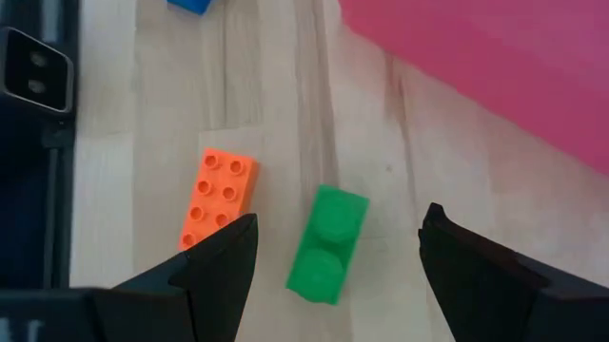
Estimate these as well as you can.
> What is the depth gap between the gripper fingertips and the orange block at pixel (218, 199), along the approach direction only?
The orange block at pixel (218, 199): 7.1 cm.
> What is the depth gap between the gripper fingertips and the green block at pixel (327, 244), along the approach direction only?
The green block at pixel (327, 244): 4.3 cm.
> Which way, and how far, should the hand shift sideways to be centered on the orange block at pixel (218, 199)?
I'd say 6.3 cm to the left.
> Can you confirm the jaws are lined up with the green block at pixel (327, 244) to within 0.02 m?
No
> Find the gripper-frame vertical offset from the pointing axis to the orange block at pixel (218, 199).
You'd move 2.4 cm down.
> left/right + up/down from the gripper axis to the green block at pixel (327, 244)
Go 0.1 cm to the right and 3.7 cm down.
